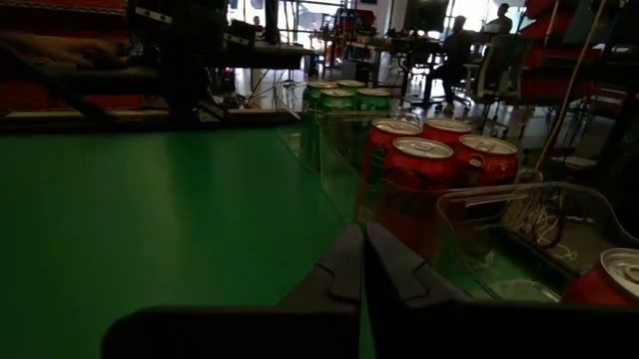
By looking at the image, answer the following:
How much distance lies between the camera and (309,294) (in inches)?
2.40

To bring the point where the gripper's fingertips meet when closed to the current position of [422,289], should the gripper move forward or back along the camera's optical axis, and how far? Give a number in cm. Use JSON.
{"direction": "back", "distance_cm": 4.7}

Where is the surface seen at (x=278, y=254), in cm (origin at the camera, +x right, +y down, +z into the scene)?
(-4.6, 7.8, 34.2)

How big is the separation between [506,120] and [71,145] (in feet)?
14.895

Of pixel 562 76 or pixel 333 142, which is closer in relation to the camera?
pixel 333 142

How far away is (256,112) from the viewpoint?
0.794 m

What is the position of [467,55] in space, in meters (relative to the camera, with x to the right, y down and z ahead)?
(1.836, -1.580, 4.052)

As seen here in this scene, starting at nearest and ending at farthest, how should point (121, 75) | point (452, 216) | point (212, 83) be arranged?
point (452, 216), point (212, 83), point (121, 75)

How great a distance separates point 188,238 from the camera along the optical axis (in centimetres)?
35.4

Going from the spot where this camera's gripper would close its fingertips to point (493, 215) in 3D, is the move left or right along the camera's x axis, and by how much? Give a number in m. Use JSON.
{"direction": "right", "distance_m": 0.144}

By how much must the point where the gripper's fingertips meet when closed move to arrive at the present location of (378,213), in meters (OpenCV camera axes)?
(0.043, 0.012, 0.196)

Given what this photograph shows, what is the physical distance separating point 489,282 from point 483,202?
103 millimetres

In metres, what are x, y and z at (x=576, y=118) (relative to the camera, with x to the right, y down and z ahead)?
(2.932, -0.723, 3.692)

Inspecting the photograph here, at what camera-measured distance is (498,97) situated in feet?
11.844

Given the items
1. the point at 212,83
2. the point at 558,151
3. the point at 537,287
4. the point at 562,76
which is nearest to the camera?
the point at 537,287

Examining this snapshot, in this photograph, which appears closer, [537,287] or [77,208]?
[537,287]

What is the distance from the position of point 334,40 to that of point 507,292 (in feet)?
17.133

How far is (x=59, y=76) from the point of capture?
2.768 feet

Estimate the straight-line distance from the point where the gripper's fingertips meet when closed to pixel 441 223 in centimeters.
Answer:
16.8

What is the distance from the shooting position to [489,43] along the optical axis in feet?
11.538

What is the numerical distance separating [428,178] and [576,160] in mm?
3544

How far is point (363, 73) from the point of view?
16.847 feet

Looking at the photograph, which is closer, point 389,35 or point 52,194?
point 52,194

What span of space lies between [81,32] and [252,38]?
2.327 metres

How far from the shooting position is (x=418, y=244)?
0.954ft

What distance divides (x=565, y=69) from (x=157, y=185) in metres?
4.284

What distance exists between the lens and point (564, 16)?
324.8cm
